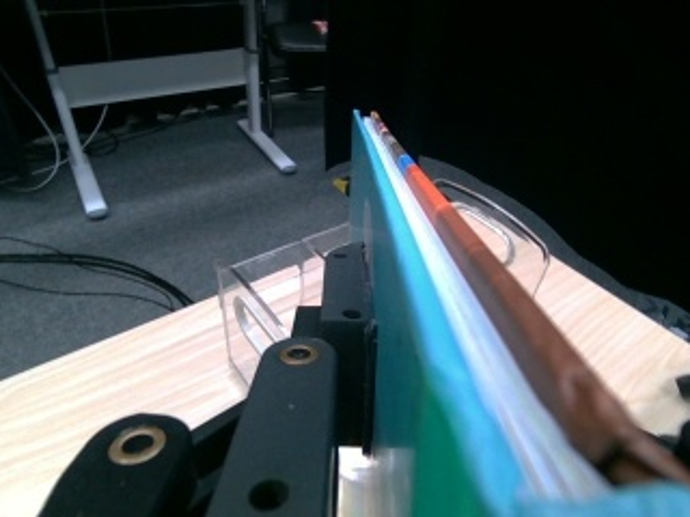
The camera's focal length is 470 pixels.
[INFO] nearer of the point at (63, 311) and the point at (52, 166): the point at (63, 311)
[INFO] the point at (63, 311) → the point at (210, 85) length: 1.14 meters
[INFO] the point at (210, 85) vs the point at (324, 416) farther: the point at (210, 85)
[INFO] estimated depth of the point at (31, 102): 1.70 meters
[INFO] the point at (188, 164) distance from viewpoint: 1.98 meters
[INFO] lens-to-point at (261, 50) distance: 2.08 meters
